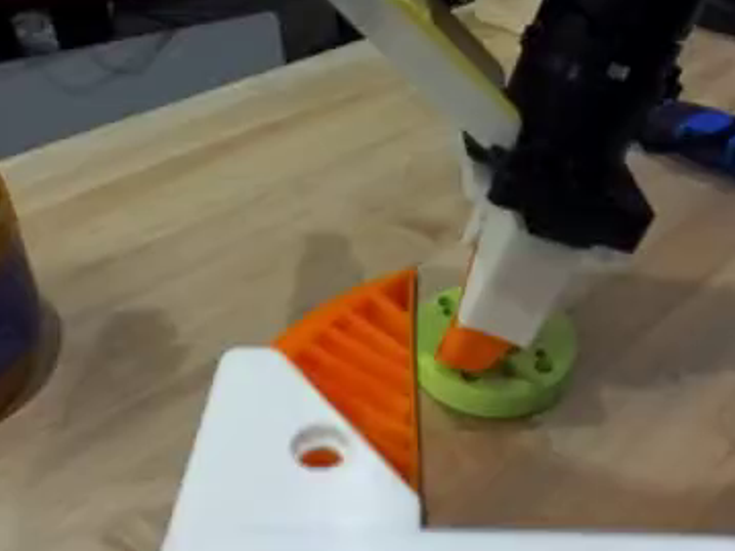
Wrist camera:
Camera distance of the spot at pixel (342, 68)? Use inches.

The camera is 28.7 in from the spot at pixel (342, 68).

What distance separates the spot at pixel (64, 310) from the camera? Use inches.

It's 17.9 in away.

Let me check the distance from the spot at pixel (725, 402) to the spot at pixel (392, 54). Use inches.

The distance is about 10.0 in.

